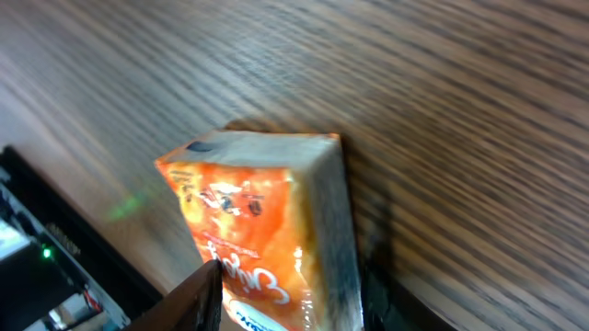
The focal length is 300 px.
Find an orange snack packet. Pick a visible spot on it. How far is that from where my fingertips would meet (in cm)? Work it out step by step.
Where the fingertips would meet: at (291, 274), depth ≈ 9.5 cm
Orange snack packet: at (256, 183), depth ≈ 6.6 cm
Forward = object depth - fingertip depth = 6.6 - 9.5 = -2.9 cm
Right of the fingertips ≈ -0.8 cm
Down from the fingertips ≈ -3.1 cm
Distance = √(forward² + right² + down²) = √((-2.9)² + (-0.8)² + (-3.1)²) = 4.3 cm
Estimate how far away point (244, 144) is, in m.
0.083
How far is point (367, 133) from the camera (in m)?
0.074
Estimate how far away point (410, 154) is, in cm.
7.1
